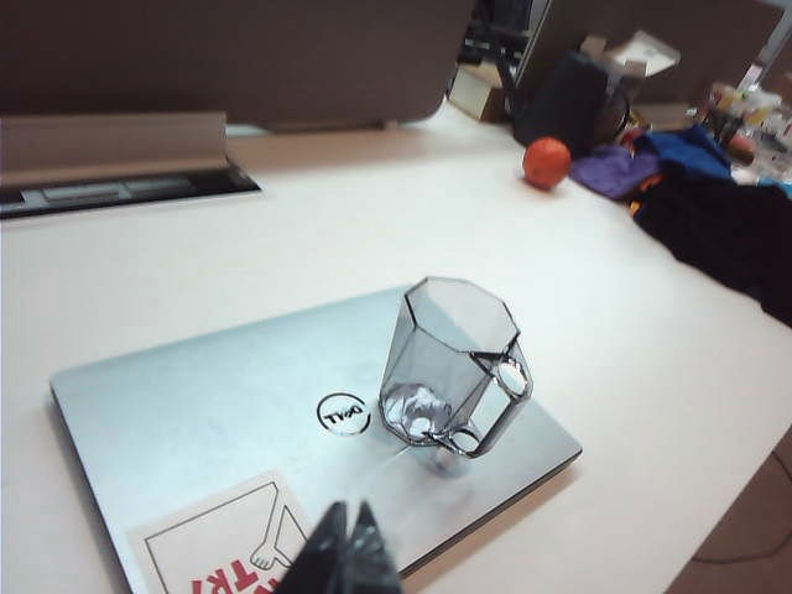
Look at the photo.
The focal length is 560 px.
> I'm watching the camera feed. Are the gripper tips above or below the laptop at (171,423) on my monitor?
below
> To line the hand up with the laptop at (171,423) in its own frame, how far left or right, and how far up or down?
14.5 cm to the left, then 16.9 cm down
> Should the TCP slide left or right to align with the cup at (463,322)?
right
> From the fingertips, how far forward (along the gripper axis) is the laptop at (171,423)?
21.4 cm
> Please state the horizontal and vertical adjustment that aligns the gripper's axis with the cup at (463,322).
4.7 cm to the right, then 13.0 cm down
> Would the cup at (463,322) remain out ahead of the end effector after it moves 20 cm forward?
yes
